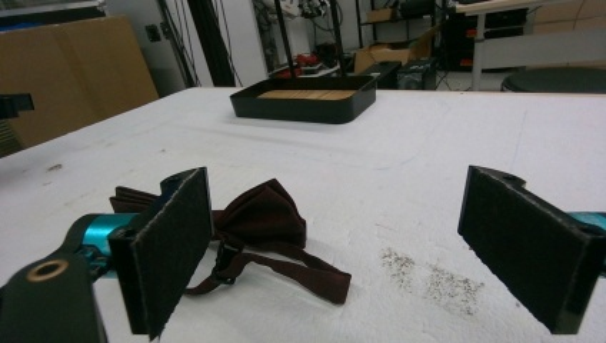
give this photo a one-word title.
workbench
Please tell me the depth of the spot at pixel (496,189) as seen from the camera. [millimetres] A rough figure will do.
Around 84 millimetres
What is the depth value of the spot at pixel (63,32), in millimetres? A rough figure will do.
Around 1539 millimetres
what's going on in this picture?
a gripper with two dark pads is open over a white table, with a dark bow tie lying by the left pad and a black tray further back.
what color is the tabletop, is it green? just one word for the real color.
white
